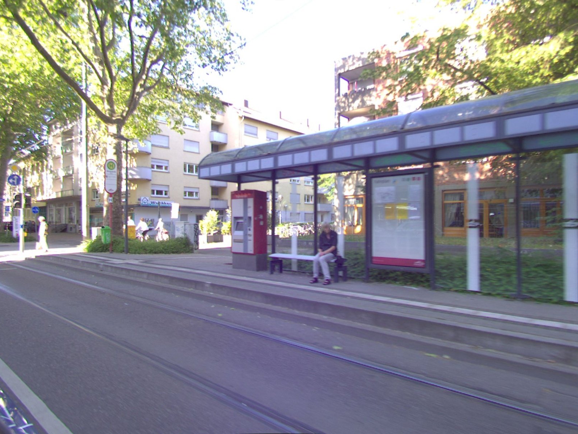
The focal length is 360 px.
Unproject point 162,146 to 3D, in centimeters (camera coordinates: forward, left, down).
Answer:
(3983, 1414, -764)

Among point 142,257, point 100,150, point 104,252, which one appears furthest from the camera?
point 100,150

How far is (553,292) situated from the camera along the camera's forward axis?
569 cm

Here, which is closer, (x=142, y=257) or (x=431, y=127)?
(x=431, y=127)

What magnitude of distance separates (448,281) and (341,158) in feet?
10.1

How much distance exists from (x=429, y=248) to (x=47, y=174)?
2516 inches

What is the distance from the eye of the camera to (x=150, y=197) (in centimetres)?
3852

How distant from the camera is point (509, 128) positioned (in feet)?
14.9

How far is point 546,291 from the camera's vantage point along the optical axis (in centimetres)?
575

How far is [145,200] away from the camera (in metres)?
37.3

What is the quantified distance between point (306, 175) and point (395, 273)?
2.87 meters

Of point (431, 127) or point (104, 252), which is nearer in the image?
point (431, 127)

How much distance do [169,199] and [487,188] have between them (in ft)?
125

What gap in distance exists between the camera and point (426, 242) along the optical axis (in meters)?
6.70

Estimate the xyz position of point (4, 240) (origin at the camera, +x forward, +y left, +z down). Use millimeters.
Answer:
(29189, 23388, 1887)

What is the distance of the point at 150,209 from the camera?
3756cm

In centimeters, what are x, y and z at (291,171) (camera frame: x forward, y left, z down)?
(749, -5, -91)

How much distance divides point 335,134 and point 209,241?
19.3 meters

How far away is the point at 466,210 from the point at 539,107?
6.96 ft

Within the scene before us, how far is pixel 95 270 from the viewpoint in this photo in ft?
34.5

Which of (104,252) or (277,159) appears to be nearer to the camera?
(277,159)

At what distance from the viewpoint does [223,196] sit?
4626cm

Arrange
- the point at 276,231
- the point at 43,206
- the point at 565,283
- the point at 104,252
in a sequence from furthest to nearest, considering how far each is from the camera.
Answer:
the point at 43,206 > the point at 104,252 > the point at 276,231 > the point at 565,283
